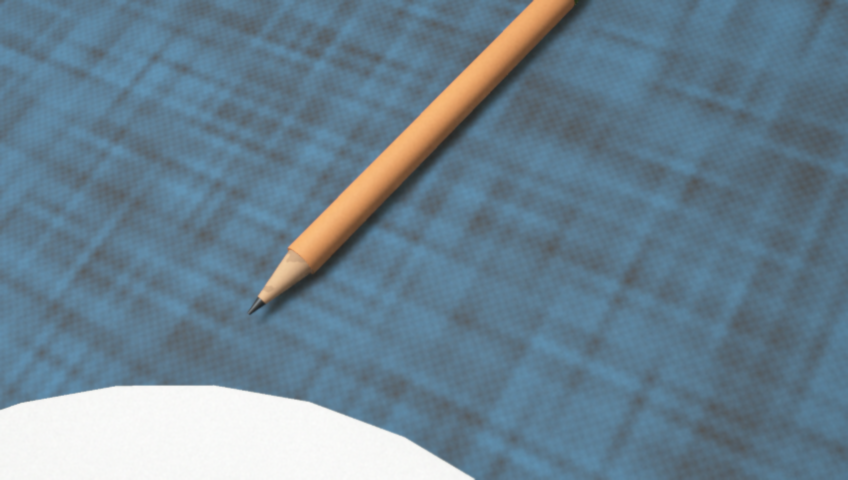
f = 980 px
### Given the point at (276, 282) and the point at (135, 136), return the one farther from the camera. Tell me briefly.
The more distant is the point at (135, 136).

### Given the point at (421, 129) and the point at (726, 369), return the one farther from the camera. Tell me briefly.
The more distant is the point at (421, 129).

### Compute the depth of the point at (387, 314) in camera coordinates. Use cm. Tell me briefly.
Its depth is about 22.6 centimeters.

